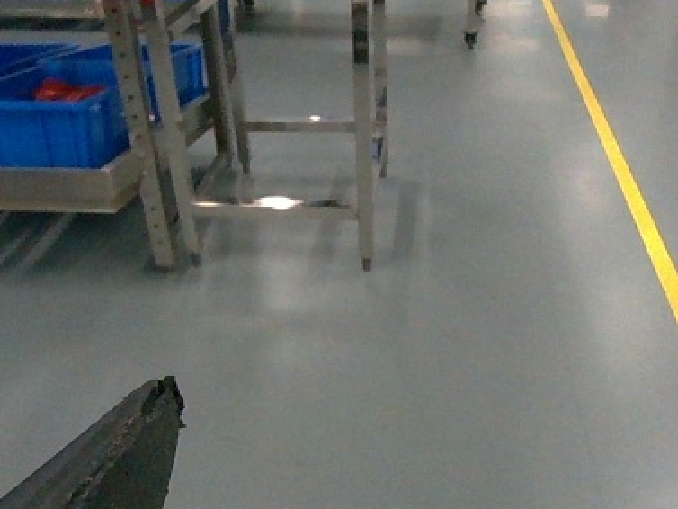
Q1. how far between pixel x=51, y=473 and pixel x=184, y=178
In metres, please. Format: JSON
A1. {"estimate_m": 1.83}

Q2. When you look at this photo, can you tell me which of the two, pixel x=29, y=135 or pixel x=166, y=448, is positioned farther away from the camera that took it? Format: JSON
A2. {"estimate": "pixel x=29, y=135"}

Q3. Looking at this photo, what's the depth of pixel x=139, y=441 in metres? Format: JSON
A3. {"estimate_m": 0.09}

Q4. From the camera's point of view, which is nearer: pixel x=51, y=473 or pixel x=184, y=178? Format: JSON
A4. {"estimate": "pixel x=51, y=473"}

